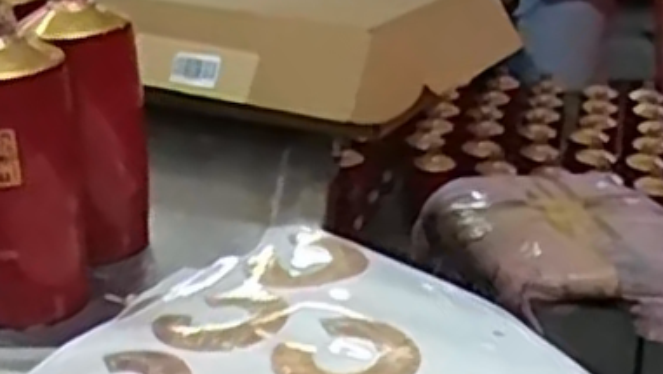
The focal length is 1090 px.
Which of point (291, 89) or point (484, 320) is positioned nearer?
point (484, 320)

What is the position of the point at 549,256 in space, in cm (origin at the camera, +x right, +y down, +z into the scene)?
(24.6, 7.9, 123.6)

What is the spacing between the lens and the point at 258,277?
729mm

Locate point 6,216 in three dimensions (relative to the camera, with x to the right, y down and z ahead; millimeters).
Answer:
(-202, 18, 676)

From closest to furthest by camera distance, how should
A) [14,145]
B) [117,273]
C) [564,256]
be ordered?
[14,145] → [117,273] → [564,256]

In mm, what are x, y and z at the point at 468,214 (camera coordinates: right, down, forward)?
(172, 35, 1367)

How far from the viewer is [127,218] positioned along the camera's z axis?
2.582 feet

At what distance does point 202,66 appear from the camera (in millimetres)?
975

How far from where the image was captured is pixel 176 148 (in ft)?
3.27

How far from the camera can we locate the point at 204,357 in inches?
24.74

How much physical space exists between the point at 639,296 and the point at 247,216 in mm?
520

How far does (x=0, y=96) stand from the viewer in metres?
0.65

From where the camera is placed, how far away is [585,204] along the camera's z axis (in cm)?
138.3

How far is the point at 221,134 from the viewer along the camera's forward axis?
3.215 feet

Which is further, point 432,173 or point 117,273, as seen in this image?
point 432,173

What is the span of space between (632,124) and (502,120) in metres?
0.25

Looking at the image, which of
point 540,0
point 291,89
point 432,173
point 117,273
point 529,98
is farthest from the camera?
point 540,0

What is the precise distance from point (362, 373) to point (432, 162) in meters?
1.35

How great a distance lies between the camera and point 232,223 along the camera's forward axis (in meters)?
0.94

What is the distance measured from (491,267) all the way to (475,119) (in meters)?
0.99

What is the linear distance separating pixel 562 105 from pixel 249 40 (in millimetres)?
1411

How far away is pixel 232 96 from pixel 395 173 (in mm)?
1139

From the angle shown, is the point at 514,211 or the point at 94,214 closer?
the point at 94,214
